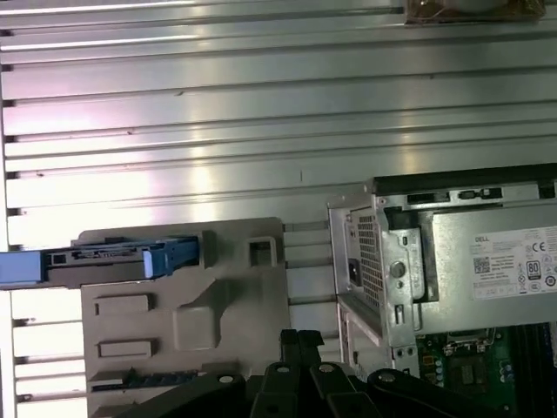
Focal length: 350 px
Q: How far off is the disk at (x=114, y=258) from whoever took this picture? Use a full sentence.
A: The z-distance from the camera to the disk at (x=114, y=258) is 8.6 inches.
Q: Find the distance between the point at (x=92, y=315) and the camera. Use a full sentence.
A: The depth of the point at (x=92, y=315) is 14.2 inches.
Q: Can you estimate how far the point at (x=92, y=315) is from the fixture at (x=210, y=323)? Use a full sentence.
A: The fixture at (x=210, y=323) and the point at (x=92, y=315) are 8.0 inches apart.
